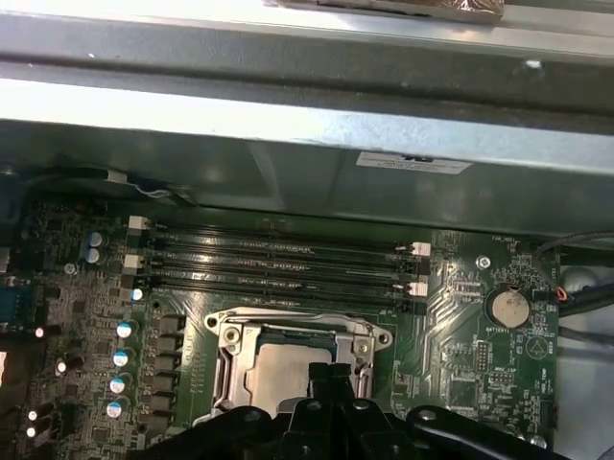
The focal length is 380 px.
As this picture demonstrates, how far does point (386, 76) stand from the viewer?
6.3cm

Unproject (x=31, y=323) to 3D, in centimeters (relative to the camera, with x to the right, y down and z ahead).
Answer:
(-15.0, 4.9, 20.7)

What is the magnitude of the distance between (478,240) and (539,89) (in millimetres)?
161

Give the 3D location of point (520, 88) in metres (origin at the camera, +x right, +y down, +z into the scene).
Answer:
(0.036, -0.025, 0.064)

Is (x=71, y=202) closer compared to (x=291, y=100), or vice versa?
(x=291, y=100)

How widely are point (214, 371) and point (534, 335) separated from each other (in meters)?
0.177

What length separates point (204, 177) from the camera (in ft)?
0.542

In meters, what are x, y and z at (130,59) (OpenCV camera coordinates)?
(-0.029, -0.030, 0.064)

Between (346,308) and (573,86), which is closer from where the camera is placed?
(573,86)

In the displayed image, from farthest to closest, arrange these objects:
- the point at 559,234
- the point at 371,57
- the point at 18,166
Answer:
the point at 559,234
the point at 18,166
the point at 371,57

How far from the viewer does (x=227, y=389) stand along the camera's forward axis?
0.657 ft

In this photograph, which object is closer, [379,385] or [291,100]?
[291,100]

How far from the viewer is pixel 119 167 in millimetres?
161

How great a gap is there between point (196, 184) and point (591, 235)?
0.607 ft

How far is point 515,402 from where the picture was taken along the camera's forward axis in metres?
0.205

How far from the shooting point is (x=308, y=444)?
90mm

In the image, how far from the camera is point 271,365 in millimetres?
199

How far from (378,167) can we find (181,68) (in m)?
0.066

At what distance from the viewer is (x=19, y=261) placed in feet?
0.638

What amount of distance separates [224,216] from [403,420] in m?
0.142

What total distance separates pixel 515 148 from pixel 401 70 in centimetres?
2.3

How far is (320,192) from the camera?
0.155 meters

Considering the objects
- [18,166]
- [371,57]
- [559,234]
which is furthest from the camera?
[559,234]
